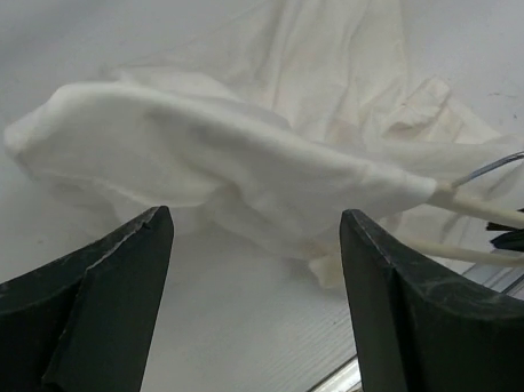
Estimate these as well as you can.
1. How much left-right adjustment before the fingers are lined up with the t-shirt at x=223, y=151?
14mm left
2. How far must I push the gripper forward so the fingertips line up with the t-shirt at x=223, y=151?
37mm
